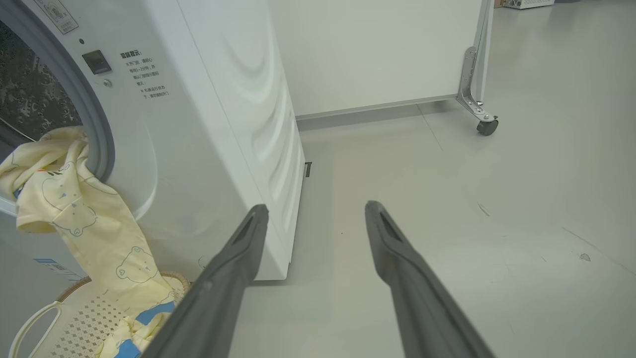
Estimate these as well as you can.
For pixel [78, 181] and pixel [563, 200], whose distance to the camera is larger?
Pixel [563, 200]

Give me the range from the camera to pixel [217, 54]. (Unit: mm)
Roughly 301 mm

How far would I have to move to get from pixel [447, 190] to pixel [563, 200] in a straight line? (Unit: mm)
Roughly 252 mm

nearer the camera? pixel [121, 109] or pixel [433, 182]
Pixel [121, 109]

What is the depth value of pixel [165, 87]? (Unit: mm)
Roughly 242 mm

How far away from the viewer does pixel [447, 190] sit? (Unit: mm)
Roughly 642 mm

